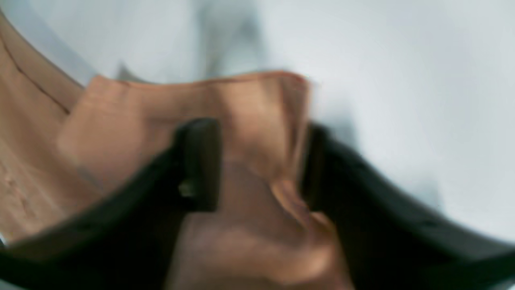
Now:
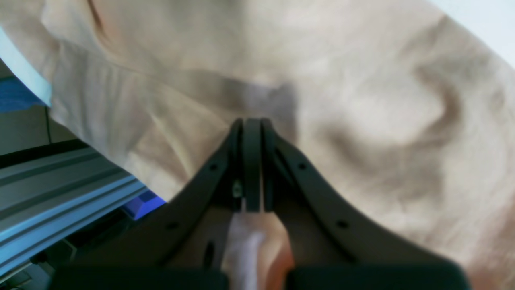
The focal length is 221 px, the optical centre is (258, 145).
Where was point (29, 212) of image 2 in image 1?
out of view
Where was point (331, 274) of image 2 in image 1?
on the gripper
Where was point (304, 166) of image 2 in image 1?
on the gripper
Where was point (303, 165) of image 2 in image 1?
on the gripper
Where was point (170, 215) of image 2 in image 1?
on the gripper
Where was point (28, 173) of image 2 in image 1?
out of view
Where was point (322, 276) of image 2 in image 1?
on the gripper
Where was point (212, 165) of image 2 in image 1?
on the gripper
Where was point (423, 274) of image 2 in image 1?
on the gripper
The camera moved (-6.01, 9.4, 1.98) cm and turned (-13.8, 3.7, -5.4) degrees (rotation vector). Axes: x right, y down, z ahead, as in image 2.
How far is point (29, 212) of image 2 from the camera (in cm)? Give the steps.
Match in image 1: out of view, so can't triangulate
Depth by eye: about 15.9 cm
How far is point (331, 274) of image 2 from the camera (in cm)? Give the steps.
Match in image 1: it moves with the camera, so can't triangulate
Depth by eye: about 4.0 cm
